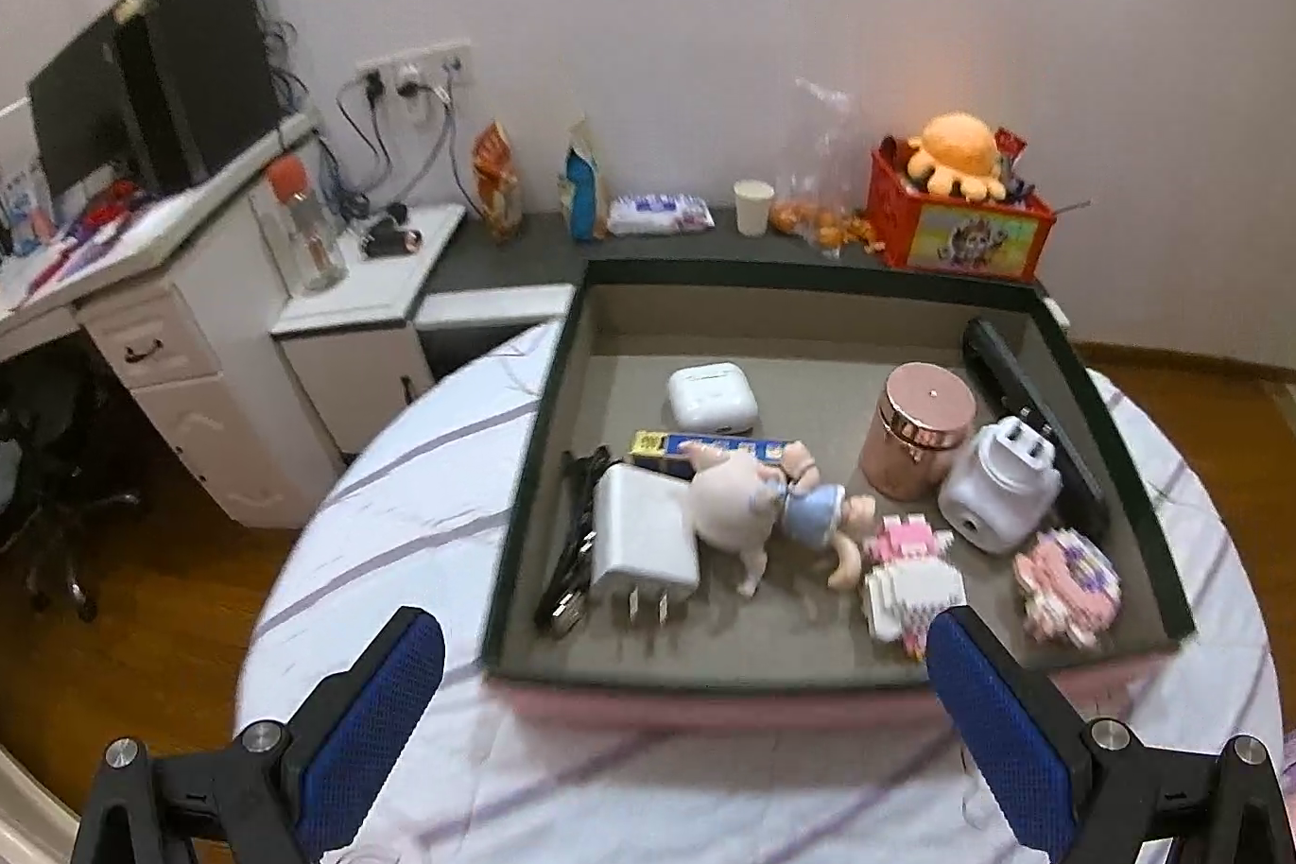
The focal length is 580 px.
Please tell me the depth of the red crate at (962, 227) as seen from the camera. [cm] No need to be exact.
Approx. 91 cm.
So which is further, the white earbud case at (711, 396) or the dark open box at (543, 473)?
The white earbud case.
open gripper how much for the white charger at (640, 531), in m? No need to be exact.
Approx. 0.04 m.
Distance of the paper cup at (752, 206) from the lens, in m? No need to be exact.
Approx. 1.02 m.
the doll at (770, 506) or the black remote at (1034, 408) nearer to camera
The doll.
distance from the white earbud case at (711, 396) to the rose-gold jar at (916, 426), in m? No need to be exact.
Approx. 0.11 m.
